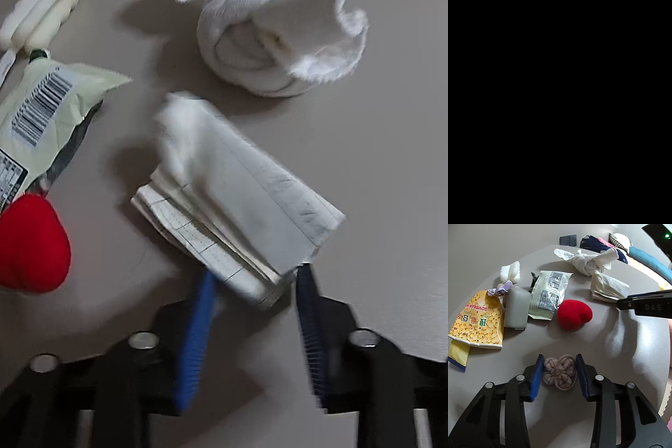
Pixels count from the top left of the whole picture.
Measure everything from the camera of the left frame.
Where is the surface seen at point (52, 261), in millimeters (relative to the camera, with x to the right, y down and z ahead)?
(-72, 17, 127)

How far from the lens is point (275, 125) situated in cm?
15.8

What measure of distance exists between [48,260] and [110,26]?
0.576 feet

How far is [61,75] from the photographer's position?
0.14 meters

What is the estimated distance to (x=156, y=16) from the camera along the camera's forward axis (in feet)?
0.66

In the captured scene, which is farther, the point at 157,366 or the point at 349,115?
the point at 349,115

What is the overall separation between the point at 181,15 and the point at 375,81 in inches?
5.42

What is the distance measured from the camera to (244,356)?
0.12m

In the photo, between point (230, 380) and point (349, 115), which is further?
point (349, 115)

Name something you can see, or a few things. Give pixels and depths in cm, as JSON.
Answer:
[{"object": "folded paper", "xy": [243, 198], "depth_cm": 12.2}]

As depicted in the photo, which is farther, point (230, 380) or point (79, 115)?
point (79, 115)

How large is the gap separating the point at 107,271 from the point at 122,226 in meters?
0.02

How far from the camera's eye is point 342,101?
6.25 inches

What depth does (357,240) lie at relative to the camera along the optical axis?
13.5cm

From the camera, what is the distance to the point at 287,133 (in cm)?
15.6

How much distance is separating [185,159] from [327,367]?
0.290 feet

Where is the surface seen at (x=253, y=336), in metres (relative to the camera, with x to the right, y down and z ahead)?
(0.011, 0.045, 0.127)

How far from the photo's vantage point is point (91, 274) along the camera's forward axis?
14.3 cm
